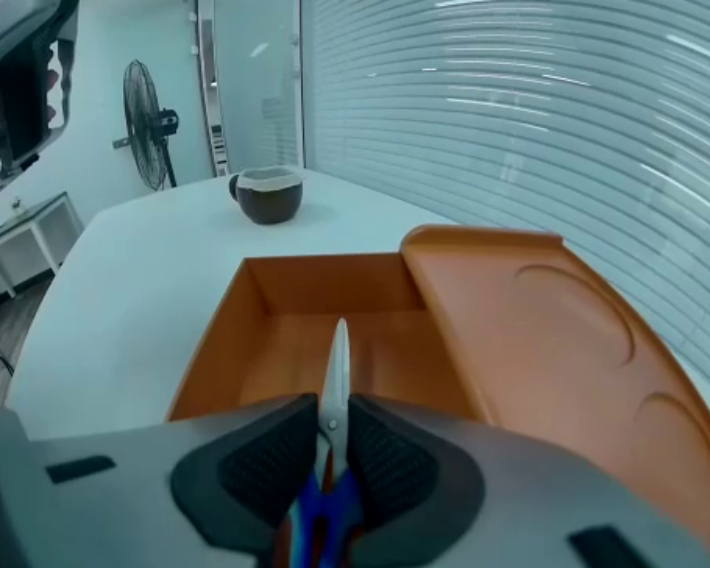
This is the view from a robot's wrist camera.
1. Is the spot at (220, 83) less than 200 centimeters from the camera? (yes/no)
Yes.
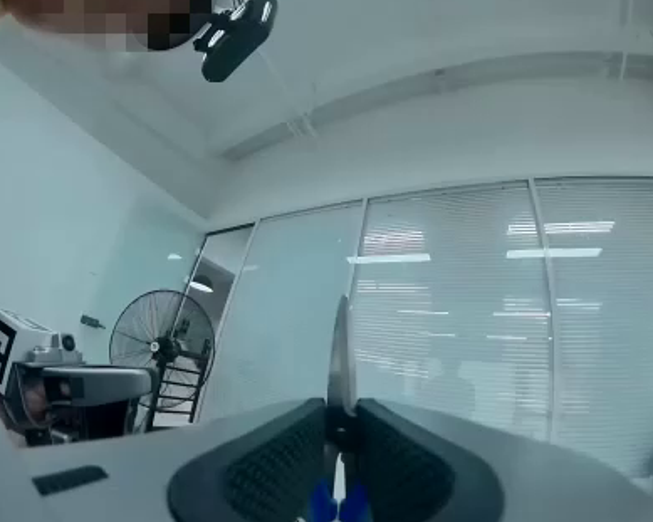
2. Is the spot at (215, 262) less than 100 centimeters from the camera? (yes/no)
No.
